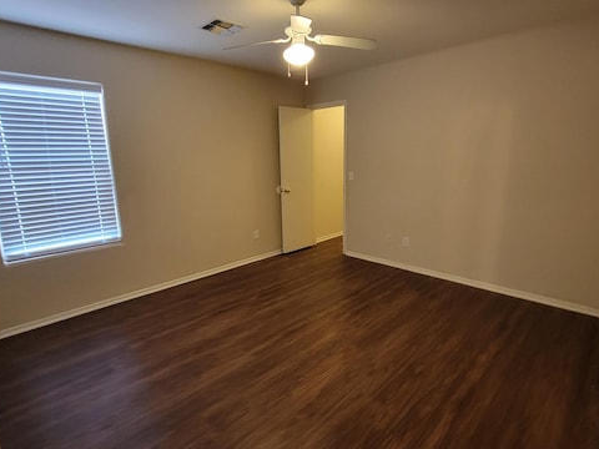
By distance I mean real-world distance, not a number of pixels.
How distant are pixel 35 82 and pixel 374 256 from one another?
400 cm

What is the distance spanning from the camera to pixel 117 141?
3087mm

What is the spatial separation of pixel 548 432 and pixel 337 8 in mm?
2879

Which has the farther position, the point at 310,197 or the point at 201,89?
the point at 310,197

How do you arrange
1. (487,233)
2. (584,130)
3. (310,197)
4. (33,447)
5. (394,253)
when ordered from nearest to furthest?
1. (33,447)
2. (584,130)
3. (487,233)
4. (394,253)
5. (310,197)

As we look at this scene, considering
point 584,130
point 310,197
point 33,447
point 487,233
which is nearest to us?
point 33,447

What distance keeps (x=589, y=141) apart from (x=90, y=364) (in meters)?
4.27

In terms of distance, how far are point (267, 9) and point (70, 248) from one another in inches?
104

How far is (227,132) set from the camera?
3.93m

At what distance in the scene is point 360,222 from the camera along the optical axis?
4490 mm

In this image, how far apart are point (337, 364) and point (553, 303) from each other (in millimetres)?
2276

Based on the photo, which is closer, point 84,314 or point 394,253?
point 84,314

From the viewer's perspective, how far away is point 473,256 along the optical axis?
3542 mm

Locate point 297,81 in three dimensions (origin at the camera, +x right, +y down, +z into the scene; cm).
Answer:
(-3, -206, 468)

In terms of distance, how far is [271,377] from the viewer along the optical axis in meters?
2.11

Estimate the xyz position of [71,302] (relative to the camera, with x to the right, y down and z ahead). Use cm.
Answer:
(-212, 73, 296)

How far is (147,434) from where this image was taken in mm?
1686

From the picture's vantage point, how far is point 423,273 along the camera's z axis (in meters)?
3.93

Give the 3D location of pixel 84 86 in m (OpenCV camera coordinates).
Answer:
(-1.93, -1.24, 2.86)

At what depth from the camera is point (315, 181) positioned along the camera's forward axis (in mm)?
5212

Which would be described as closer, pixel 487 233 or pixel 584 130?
pixel 584 130

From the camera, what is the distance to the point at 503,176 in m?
3.23

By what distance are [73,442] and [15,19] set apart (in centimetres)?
293
